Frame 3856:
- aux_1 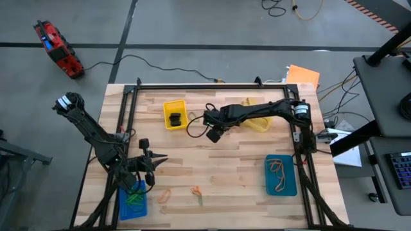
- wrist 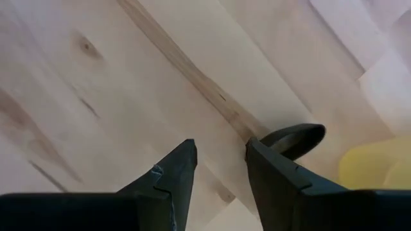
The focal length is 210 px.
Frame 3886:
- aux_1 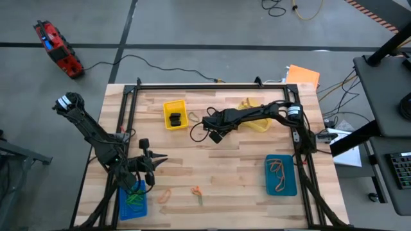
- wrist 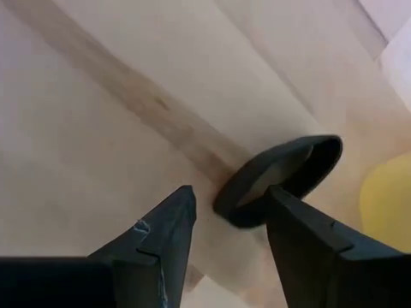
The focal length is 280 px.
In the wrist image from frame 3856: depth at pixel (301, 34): 16.1 cm
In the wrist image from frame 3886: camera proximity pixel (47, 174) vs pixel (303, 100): Pixel (47, 174)
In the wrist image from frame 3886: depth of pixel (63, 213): 11.0 cm
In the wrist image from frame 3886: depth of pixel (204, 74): 11.9 cm
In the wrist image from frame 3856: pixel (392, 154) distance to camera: 14.5 cm
